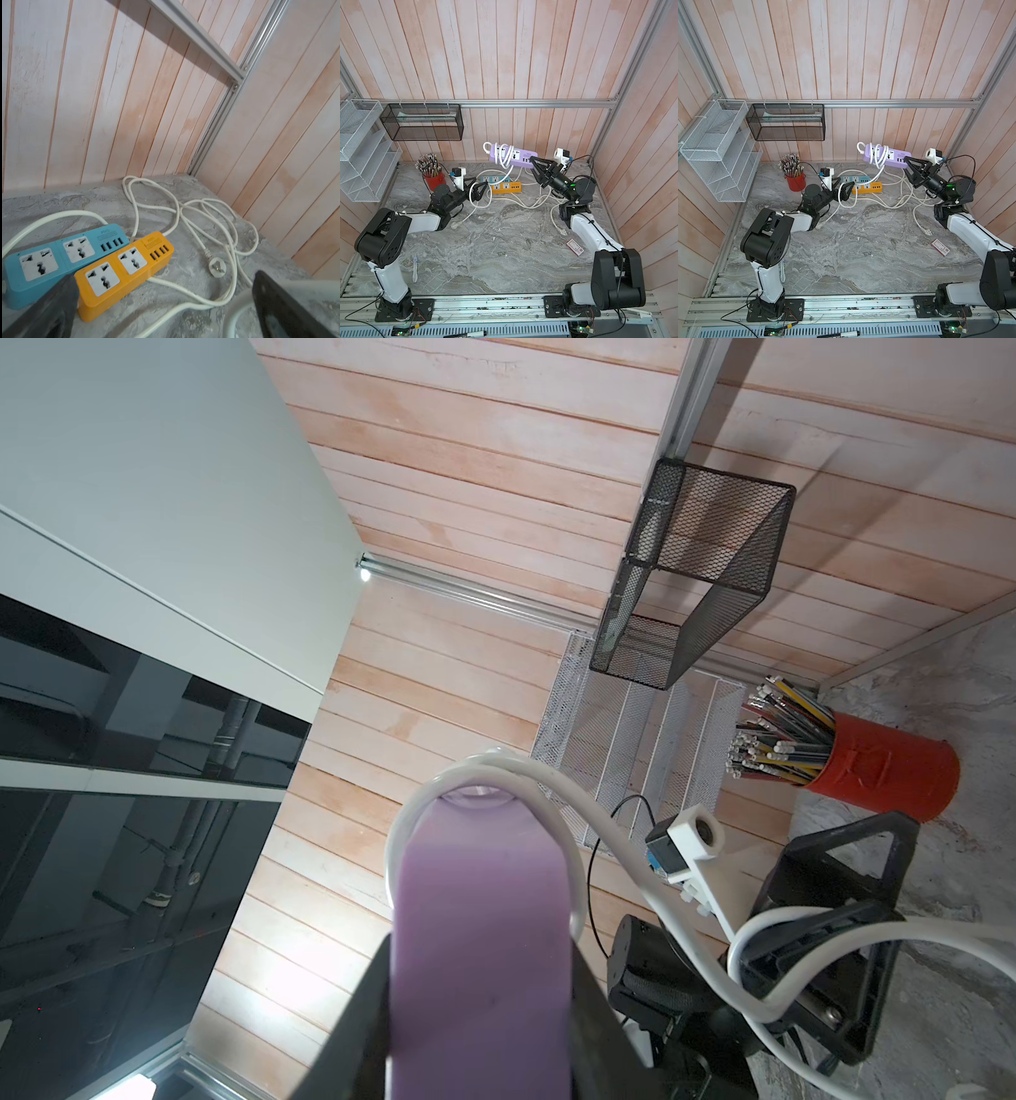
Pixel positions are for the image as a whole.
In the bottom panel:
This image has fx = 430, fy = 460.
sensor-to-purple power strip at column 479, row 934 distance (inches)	3.1
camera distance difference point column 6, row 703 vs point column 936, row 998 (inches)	45.1
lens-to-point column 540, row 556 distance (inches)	28.9
